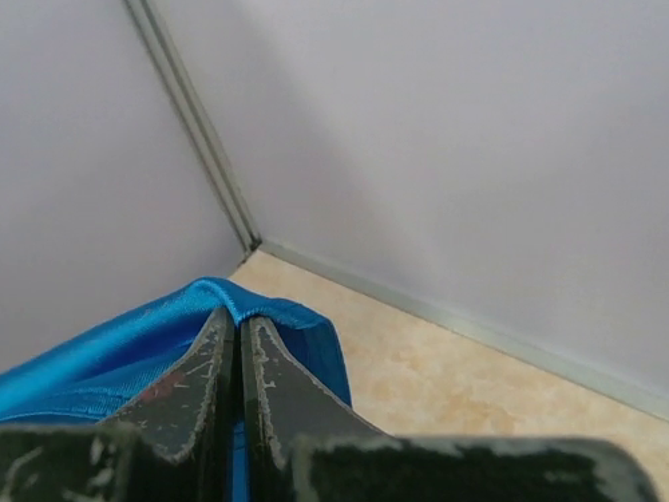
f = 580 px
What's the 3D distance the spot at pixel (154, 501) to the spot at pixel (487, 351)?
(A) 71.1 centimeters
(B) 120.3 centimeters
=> A
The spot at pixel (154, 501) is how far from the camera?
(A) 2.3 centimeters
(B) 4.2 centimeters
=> B
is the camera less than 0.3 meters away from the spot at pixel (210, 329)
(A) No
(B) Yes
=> B
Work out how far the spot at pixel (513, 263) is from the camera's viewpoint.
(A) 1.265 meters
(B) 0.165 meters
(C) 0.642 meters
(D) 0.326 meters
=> C
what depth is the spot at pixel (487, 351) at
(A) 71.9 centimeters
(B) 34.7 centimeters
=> A
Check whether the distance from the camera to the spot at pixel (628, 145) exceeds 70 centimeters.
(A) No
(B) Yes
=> A
